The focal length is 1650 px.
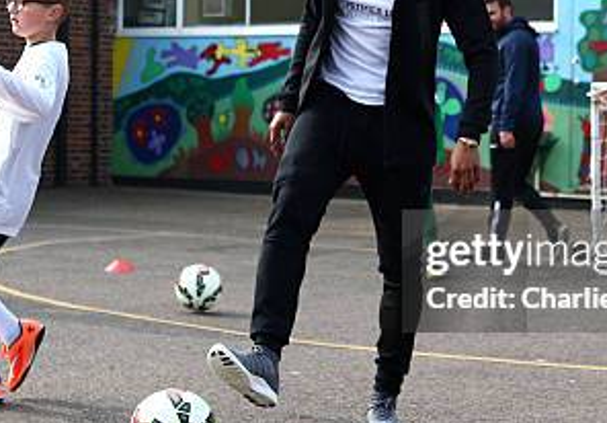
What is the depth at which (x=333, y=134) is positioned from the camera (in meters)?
6.11

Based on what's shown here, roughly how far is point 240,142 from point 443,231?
34.3 ft

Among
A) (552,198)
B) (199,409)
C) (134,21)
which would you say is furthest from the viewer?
(134,21)

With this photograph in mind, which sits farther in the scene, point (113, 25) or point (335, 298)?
point (113, 25)

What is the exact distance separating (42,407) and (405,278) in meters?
1.68

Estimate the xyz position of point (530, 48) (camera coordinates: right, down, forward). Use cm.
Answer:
(164, -118, 1184)

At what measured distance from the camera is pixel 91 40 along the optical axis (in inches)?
914

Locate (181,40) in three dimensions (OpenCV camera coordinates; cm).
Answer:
(-168, -236, 2260)

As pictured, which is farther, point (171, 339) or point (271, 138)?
point (171, 339)

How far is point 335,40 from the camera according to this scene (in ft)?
20.2

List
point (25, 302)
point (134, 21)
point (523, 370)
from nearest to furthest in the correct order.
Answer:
point (523, 370) → point (25, 302) → point (134, 21)

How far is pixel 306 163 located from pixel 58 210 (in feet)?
42.8

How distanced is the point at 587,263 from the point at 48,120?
574 cm

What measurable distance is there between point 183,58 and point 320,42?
16.6 m

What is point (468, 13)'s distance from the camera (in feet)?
20.3

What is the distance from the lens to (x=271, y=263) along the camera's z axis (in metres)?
6.02

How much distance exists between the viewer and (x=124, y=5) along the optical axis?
23.3m

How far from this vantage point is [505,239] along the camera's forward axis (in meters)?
12.0

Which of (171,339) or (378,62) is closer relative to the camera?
(378,62)

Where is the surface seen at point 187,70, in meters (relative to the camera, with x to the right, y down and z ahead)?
(-1.59, -1.93, 22.56)

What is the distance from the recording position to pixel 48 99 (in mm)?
6610

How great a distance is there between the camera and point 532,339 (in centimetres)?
912

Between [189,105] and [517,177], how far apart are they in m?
11.1
